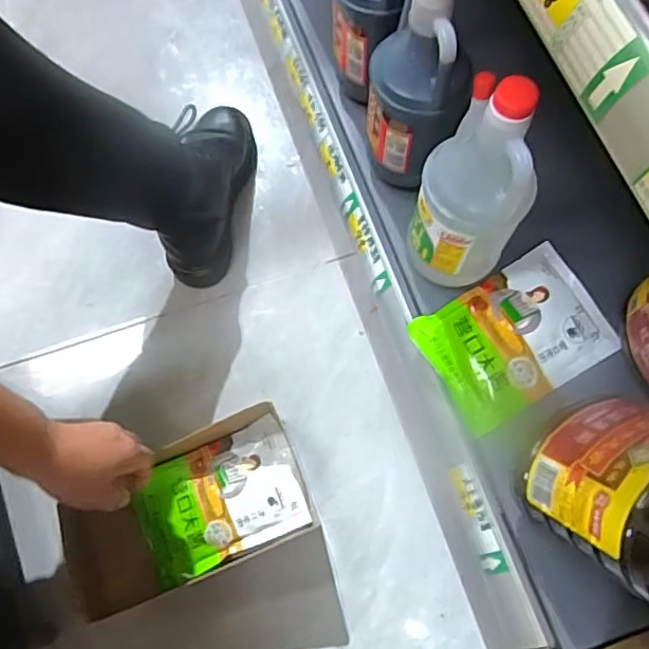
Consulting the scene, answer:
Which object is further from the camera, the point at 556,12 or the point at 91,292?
the point at 91,292

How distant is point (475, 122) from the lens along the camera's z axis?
0.427m

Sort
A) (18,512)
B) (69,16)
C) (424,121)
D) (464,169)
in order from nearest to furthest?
(464,169) → (424,121) → (18,512) → (69,16)

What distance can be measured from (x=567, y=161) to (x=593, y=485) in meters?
0.344

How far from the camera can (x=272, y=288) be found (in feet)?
2.473

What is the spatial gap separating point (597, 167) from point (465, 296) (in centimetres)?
18.5

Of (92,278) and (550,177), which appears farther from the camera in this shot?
(92,278)

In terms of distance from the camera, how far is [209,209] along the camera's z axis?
2.264 ft

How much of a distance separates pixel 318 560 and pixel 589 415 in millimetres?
349

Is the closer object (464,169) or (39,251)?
(464,169)

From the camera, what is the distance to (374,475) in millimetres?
678

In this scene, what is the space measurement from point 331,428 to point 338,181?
0.928 feet

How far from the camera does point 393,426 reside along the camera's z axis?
2.272ft

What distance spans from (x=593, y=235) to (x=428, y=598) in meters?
0.413

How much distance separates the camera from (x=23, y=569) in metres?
0.652

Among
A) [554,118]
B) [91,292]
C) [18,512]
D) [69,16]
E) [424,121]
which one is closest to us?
[424,121]

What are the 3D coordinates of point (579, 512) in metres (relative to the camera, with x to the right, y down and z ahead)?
(0.170, 0.125, 0.396)

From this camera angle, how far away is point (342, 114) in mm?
647

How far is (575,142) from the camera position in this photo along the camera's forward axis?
58.1 centimetres

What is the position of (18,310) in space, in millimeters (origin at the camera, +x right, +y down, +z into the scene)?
(-388, -18, 755)

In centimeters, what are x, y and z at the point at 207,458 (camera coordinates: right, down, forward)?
(-12.5, 14.3, 63.6)

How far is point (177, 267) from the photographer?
2.374 ft

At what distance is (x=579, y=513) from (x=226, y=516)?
35.1cm
